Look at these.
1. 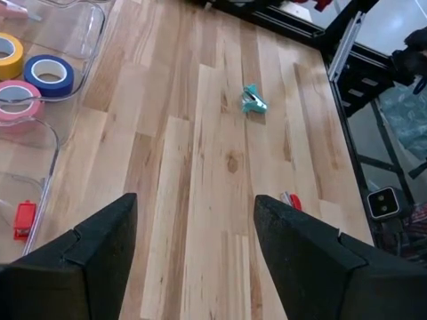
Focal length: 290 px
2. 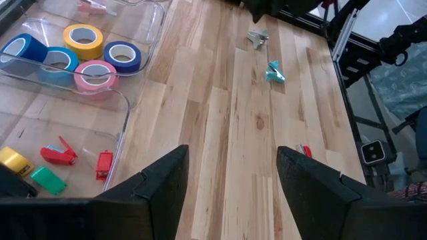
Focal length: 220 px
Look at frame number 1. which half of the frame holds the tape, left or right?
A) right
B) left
B
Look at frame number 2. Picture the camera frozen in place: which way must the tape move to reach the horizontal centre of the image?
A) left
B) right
B
